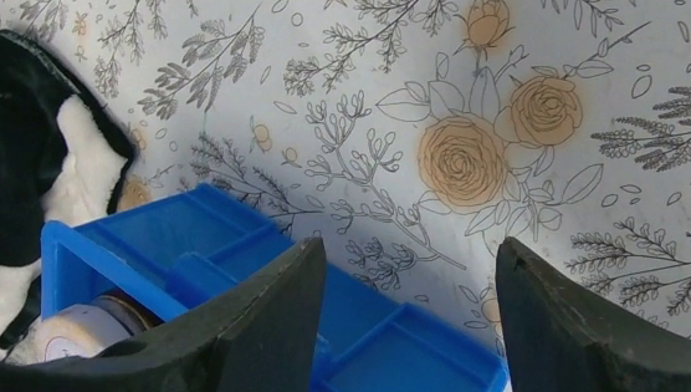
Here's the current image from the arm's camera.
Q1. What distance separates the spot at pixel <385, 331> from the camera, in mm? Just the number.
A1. 228

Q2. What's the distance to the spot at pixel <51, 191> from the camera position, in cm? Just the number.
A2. 38

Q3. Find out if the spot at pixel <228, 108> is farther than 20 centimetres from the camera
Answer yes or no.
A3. yes

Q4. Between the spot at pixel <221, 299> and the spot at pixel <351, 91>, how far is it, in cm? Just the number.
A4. 15

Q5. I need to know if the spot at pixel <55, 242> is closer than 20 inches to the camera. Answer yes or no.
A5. yes

